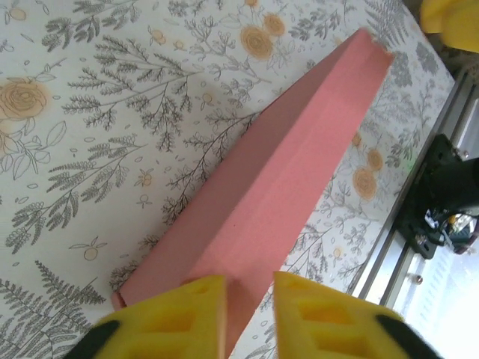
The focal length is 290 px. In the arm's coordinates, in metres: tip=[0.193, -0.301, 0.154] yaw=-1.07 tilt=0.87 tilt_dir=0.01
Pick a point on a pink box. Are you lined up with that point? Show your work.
Pink box: at (236, 231)
Where the gripper would land if lowered straight down: (234, 285)
Error right in the image ~ 0.002 m
Error up in the image ~ 0.020 m
Image right, in the arm's axes = (cos(yaw), sin(yaw)) = (cos(-1.07), sin(-1.07)) = (0.480, -0.877)
Image up, in the arm's axes = (-sin(yaw), cos(yaw)) = (0.877, 0.480)
Move = error right * image right + error up * image up = 0.002 * (0.480, -0.877) + 0.020 * (0.877, 0.480) = (0.018, 0.008) m
Target = tip + move = (0.193, -0.301) + (0.018, 0.008) = (0.211, -0.293) m
Length of the move = sqrt(0.018**2 + 0.008**2) = 0.01970 m
Lined up (within 0.02 m)? 0.01970 < 0.02, so yes
